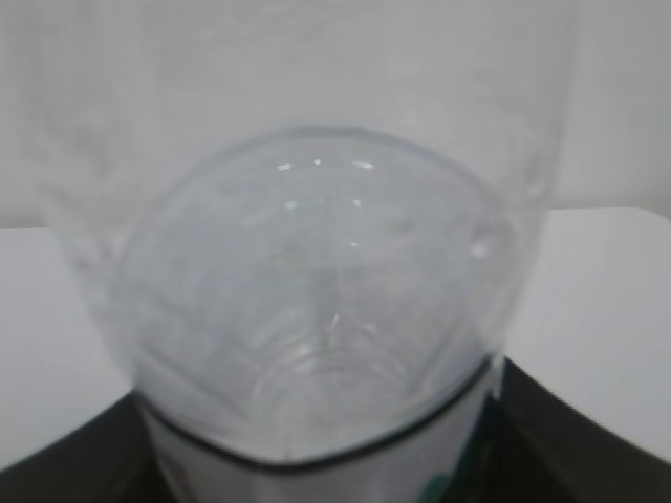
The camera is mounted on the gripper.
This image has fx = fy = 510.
**Question:** Which of these two is further from the camera: the spot at pixel [30, 417], the spot at pixel [559, 274]? Answer in a sentence.
**Answer:** The spot at pixel [559, 274] is deeper.

**Question:** Guess how far the spot at pixel [598, 171] is from the lens. Answer in centimetres. Tell me briefly.
**Answer:** Depth: 42.2 cm.

**Question:** Where along the depth axis is the spot at pixel [576, 339], counting from the camera (centimetres)? Tell me briefly.
**Answer:** 31.3 cm from the camera.

